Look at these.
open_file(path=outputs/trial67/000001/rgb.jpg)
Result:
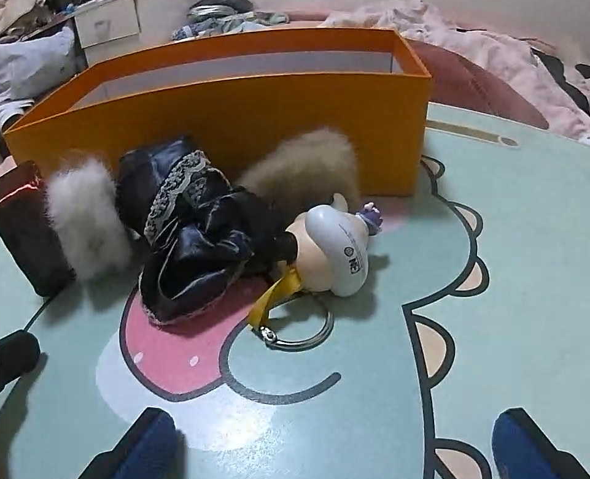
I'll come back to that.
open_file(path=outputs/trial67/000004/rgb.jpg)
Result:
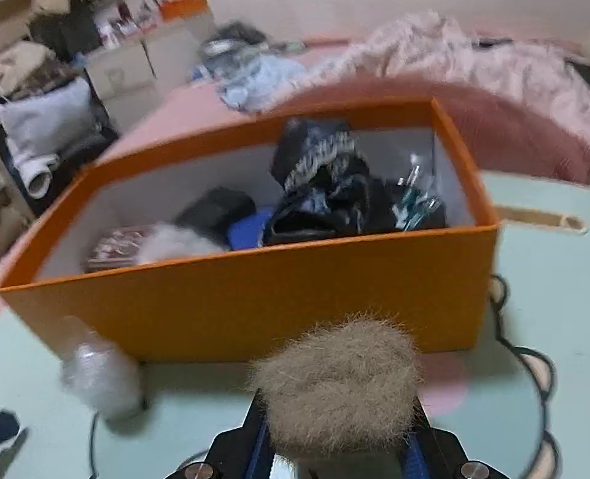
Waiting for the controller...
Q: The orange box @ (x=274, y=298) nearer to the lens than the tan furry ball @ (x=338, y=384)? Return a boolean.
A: False
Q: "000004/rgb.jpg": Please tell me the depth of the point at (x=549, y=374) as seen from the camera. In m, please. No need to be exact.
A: Looks like 0.12m.
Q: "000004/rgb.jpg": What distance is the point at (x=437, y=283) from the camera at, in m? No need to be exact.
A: Its depth is about 0.12m.
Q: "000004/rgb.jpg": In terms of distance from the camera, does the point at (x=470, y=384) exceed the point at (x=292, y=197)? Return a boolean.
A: False
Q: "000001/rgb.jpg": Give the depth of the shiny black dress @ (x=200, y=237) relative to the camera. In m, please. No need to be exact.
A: Depth: 0.14m.
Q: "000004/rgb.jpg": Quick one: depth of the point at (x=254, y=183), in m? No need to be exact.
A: Around 0.24m.
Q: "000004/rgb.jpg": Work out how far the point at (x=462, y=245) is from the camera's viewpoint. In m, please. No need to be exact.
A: The camera is 0.10m from the point at (x=462, y=245).
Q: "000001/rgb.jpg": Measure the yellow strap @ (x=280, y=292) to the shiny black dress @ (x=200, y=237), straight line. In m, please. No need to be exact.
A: I'd say 0.04m.
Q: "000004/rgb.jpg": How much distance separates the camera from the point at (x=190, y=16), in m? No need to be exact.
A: The point at (x=190, y=16) sits about 1.30m away.
